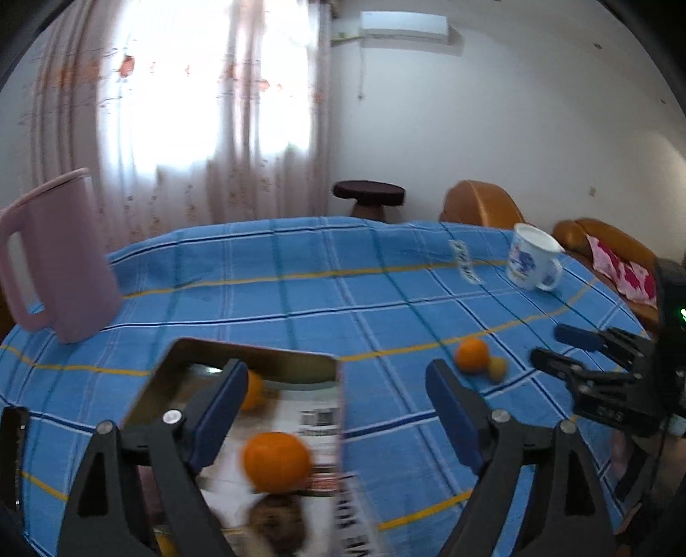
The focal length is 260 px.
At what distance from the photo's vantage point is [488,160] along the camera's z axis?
6.189 feet

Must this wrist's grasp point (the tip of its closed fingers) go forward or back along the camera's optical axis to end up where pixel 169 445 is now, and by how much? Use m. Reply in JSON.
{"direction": "back", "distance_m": 0.076}

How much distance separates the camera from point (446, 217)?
1887 millimetres

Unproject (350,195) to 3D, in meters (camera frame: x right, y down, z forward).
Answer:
(0.115, -0.774, 1.965)

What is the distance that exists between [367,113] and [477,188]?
1425 millimetres

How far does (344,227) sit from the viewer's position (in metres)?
0.404

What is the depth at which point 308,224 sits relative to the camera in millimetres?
402

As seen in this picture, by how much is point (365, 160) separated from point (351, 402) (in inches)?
97.77

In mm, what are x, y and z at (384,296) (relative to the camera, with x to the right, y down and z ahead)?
(65, 4, 344)

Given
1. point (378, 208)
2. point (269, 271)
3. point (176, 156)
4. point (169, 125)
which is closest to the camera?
point (269, 271)

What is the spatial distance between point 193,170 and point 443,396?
129.5 centimetres

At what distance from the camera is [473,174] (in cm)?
200.5

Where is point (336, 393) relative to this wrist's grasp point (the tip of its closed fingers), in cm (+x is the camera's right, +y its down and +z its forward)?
(0.1, 4.8, 7.4)

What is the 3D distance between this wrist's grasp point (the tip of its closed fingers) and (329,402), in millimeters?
87

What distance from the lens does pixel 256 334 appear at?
0.895ft

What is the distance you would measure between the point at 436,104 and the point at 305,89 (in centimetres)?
116.4

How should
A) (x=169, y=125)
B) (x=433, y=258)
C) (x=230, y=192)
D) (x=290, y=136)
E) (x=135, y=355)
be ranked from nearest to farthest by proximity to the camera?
(x=135, y=355)
(x=433, y=258)
(x=169, y=125)
(x=230, y=192)
(x=290, y=136)

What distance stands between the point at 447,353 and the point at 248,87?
1.582 meters

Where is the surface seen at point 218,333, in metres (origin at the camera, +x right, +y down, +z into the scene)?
(-0.130, 0.045, 0.268)

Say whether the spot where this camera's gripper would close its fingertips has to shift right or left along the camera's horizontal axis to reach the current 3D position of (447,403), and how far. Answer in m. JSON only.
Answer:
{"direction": "right", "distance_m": 0.041}

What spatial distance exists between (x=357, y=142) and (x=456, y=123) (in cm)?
96.2

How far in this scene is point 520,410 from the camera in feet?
0.612

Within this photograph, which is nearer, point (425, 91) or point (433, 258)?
point (433, 258)

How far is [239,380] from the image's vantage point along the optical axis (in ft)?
0.333

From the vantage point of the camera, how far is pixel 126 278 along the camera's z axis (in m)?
0.329

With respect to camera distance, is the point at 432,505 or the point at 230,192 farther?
the point at 230,192

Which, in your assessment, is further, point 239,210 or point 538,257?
point 239,210
